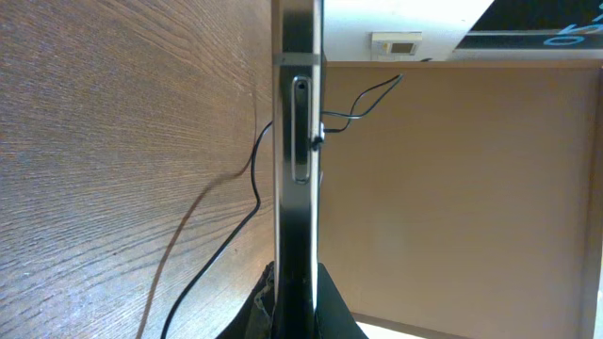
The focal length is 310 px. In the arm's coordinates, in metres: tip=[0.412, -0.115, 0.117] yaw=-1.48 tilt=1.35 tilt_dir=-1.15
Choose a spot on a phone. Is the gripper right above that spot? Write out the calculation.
Phone: pixel (296, 13)
Where the gripper would land: left of the picture
Error right in the picture ≈ -0.027 m (measured in the arm's xy plane; from this camera angle, the point appears right of the landing spot)
Error up in the picture ≈ 0.069 m
Picture right, in the arm's axes = (cos(yaw), sin(yaw)) = (cos(-1.48), sin(-1.48)) = (0.091, -0.996)
Picture up, in the arm's axes = (-sin(yaw), cos(yaw)) = (0.996, 0.091)
Move = error right × picture right + error up × picture up = -0.027 × (0.091, -0.996) + 0.069 × (0.996, 0.091) = (0.066, 0.033) m
Target = tip + move = (0.412, -0.115) + (0.066, 0.033) = (0.478, -0.082) m
Distance to move = √(0.066² + 0.033²) = 0.074 m
Lined up (within 0.02 m)? 0.074 ≥ 0.02, so no
